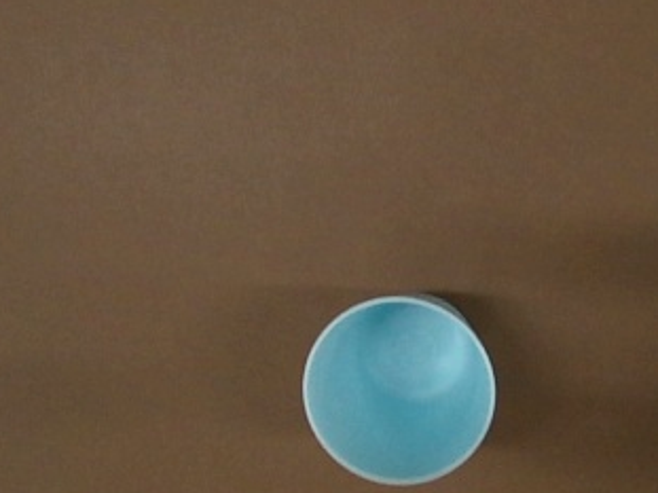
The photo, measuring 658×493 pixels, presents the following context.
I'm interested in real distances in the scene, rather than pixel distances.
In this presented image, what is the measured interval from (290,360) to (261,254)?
2.14 inches

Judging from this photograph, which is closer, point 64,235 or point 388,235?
point 388,235

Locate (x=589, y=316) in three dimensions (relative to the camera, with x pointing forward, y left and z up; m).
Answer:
(0.385, -0.126, -0.034)

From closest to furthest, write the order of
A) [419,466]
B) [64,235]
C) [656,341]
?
1. [419,466]
2. [656,341]
3. [64,235]

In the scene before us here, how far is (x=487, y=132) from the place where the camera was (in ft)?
1.270

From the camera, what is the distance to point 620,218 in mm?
378

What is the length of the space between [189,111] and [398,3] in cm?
11.2

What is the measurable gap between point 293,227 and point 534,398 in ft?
0.476

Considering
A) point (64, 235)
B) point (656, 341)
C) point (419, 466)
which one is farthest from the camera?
point (64, 235)

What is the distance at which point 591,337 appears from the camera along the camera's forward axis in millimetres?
385

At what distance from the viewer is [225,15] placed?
405 mm

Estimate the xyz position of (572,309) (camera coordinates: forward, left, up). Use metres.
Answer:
(0.386, -0.118, -0.031)

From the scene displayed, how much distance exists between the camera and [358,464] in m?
0.341

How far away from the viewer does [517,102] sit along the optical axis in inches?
15.09

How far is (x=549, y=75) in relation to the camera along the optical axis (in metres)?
0.380

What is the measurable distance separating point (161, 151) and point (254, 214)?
0.177 feet

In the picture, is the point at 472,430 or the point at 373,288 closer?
the point at 472,430

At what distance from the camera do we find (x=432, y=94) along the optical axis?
0.390m

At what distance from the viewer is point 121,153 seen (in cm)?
41.9

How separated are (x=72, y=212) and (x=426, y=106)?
181mm

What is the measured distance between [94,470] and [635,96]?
32.8cm

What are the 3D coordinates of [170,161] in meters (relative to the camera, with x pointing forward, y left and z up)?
(0.416, 0.075, 0.040)

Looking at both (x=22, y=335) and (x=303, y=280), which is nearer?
(x=303, y=280)
